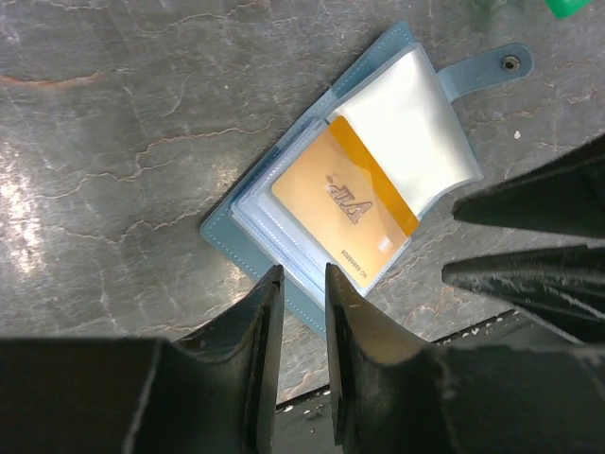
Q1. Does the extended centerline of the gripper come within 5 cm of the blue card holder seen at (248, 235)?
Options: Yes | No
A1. Yes

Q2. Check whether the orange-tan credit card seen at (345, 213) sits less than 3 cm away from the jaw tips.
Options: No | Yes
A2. No

